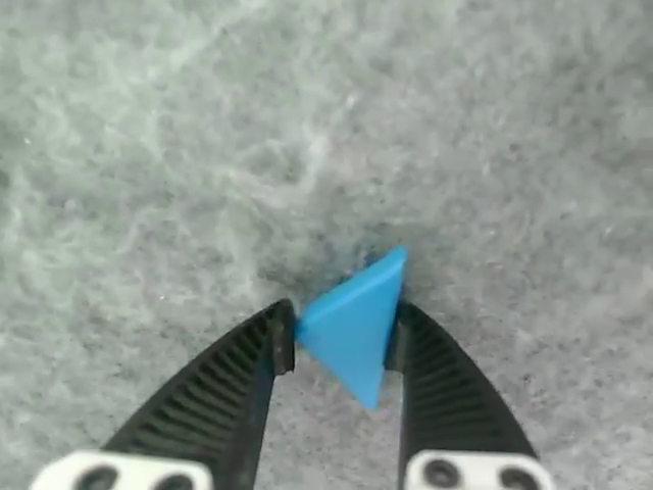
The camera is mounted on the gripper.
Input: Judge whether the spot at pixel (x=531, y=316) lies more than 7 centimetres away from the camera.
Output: Yes.
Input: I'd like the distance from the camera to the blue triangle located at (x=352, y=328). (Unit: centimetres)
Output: Around 11 centimetres.
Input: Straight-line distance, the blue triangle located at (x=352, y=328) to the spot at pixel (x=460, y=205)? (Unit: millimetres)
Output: Around 39 millimetres.
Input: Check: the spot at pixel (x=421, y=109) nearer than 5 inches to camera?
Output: Yes.
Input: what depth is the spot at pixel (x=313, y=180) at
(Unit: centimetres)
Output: Around 10 centimetres.
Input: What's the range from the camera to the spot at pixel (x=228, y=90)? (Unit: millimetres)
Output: Around 97 millimetres.
